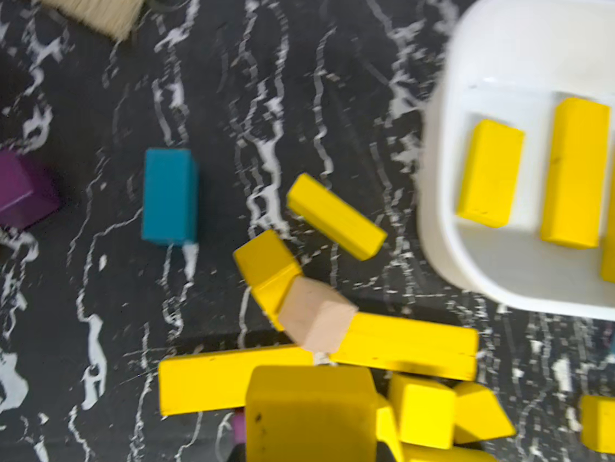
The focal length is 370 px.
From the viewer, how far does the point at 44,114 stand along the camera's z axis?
245 mm

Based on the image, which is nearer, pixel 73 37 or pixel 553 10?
pixel 553 10

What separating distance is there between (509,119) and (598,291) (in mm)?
123

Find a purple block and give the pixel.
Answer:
(238, 428)

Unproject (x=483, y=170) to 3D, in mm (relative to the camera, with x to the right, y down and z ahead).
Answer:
(112, -36, 235)

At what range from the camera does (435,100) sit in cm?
21.7

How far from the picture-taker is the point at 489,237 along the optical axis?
0.243m

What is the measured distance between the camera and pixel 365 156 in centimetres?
25.2

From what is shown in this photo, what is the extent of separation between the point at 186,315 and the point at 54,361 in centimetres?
8.2

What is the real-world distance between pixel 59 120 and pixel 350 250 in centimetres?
20.3

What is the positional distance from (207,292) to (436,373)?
0.149 metres

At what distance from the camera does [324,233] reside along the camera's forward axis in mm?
236

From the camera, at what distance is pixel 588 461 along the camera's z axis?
22.7cm

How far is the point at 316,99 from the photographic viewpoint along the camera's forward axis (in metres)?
0.256

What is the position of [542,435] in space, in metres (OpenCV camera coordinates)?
(0.152, 0.124, 0.228)

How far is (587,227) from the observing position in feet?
0.761

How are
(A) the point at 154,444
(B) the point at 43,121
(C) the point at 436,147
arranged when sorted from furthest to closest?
(B) the point at 43,121
(A) the point at 154,444
(C) the point at 436,147

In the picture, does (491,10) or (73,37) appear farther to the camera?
(73,37)
